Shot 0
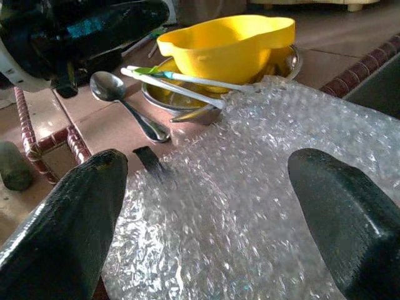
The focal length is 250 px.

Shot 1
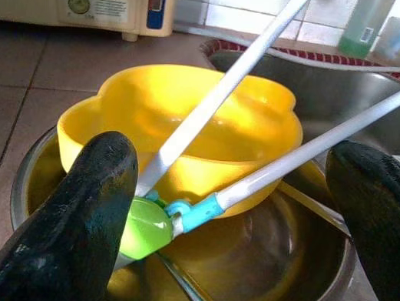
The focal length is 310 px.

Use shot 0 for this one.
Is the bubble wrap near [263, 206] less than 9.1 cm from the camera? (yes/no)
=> no
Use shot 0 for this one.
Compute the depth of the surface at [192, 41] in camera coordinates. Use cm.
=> Somewhere near 29.6 cm.
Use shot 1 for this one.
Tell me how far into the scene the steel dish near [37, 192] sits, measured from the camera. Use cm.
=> Approximately 13.7 cm.
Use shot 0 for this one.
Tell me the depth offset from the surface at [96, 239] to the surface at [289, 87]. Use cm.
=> Estimated 10.7 cm.
